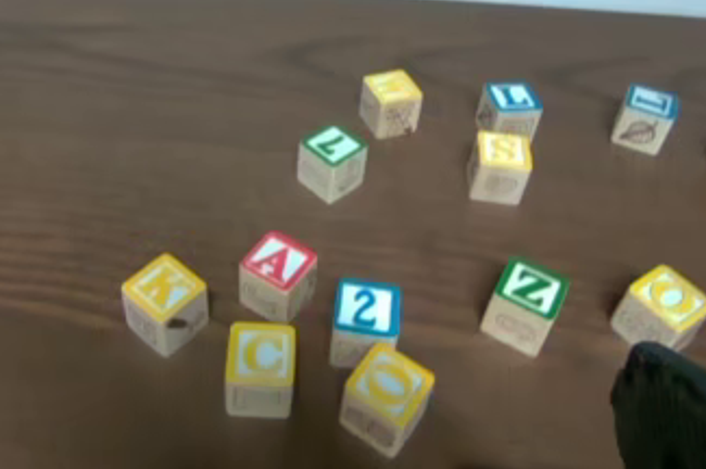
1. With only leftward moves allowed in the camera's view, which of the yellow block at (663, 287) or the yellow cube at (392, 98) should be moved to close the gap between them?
The yellow block
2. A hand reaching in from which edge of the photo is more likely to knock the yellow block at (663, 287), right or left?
Right
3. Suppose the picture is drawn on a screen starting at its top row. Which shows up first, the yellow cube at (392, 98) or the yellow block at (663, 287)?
The yellow cube
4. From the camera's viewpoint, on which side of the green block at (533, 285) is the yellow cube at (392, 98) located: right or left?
Left
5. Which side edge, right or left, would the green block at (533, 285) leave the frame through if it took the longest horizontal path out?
Left
